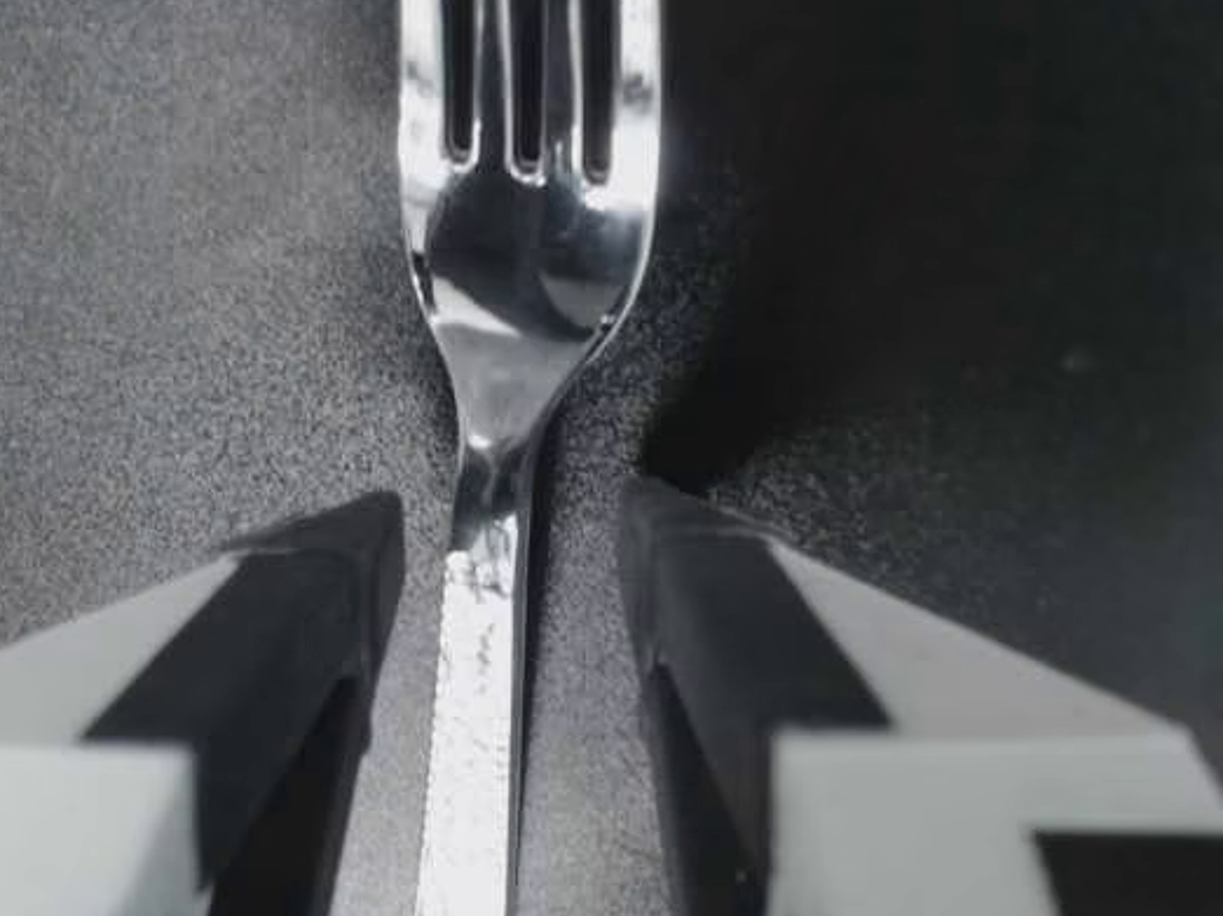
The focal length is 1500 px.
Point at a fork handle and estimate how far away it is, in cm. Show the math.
Location: (469, 825)
Endpoints: (434, 717), (521, 724)
Size in the image = √((521 − 434)² + (724 − 717)²) = 87 px
True size ≈ 1.0 cm
Distance = focal length × true size ÷ size in the image = 1500 × 1.0 ÷ 87 = 17.2 cm
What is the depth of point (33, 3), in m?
0.151
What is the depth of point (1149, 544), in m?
0.148
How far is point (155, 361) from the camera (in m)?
0.166
